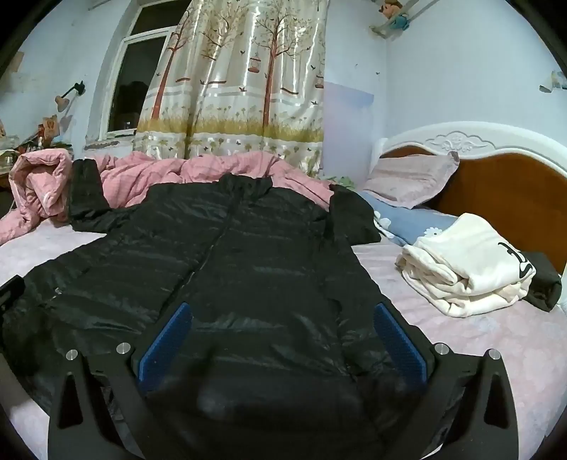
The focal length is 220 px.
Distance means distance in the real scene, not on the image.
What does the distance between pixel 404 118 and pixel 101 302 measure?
159.3 cm

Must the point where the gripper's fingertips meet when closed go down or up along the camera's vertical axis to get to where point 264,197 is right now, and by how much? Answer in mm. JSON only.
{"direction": "up", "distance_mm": 149}

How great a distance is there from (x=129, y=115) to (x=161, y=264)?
168.2cm

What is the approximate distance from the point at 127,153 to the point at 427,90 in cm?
193.1

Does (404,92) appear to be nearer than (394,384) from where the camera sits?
No

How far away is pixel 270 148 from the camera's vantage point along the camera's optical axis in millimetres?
1260

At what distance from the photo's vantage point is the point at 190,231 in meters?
0.427

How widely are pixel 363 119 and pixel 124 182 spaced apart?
4.844 feet

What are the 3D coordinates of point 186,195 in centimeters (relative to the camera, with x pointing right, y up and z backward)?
(-25.5, 11.3, -52.8)

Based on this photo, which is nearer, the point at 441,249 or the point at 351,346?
the point at 351,346

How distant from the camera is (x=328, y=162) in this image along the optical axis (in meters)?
1.381

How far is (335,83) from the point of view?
119.7 cm

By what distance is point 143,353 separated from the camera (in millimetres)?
62

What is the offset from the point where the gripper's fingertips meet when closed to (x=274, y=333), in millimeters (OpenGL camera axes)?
(-8, -43, -39)

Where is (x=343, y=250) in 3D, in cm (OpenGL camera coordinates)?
(11.5, -2.3, -40.5)

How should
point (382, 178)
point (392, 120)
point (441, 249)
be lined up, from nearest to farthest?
point (441, 249), point (382, 178), point (392, 120)

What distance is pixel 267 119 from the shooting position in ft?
3.890

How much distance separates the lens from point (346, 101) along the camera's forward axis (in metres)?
1.248

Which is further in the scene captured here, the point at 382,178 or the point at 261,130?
the point at 261,130

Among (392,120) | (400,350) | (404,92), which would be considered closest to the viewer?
(400,350)

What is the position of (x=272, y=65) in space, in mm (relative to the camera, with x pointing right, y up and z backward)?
(-66, 1099, -1058)

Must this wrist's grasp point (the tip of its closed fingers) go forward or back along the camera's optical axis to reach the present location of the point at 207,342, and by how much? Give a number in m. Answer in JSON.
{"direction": "forward", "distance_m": 0.023}

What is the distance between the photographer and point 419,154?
0.913m

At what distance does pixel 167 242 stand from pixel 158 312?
0.207 metres

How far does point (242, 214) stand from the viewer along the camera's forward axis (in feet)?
1.745

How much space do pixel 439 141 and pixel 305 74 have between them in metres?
0.896

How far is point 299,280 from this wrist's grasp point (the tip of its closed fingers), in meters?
0.160
